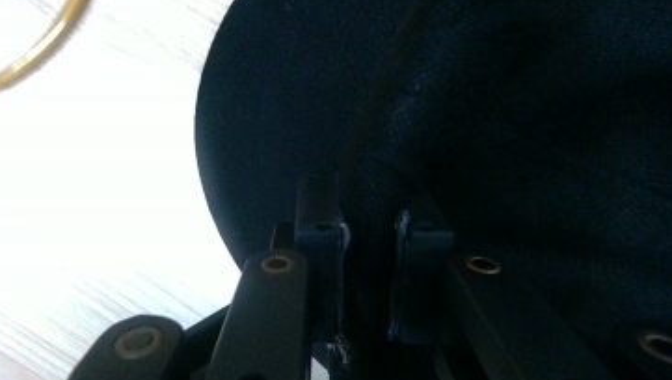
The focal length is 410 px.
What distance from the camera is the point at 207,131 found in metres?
0.138

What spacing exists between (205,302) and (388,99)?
107 mm

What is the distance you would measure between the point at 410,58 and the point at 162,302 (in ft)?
0.425

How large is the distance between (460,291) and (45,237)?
0.162 metres

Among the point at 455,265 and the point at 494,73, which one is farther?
the point at 494,73

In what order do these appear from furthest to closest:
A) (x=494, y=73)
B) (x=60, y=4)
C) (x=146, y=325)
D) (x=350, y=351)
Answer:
(x=60, y=4)
(x=494, y=73)
(x=350, y=351)
(x=146, y=325)

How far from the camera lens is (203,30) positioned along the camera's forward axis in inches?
5.47

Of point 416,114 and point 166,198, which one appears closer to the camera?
point 416,114

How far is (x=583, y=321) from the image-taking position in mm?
131

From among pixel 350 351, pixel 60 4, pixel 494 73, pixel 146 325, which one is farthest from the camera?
pixel 60 4

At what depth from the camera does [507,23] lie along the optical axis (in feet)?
0.365

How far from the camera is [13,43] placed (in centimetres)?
14.3

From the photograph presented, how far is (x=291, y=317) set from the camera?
0.061 meters

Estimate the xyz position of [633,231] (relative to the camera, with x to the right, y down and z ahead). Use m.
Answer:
(0.087, 0.012, 0.123)

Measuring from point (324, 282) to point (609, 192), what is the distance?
0.306 ft

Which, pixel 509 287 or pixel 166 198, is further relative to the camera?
pixel 166 198

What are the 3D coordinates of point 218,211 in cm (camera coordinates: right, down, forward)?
(-4.3, 0.8, 14.7)

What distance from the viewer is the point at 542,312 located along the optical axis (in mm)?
63

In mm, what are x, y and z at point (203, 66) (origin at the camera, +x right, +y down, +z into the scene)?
(-46, -43, 138)

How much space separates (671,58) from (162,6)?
0.155 metres

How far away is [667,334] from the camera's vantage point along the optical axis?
64 mm

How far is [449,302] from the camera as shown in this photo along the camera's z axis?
7.5 cm

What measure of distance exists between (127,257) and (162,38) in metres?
0.085
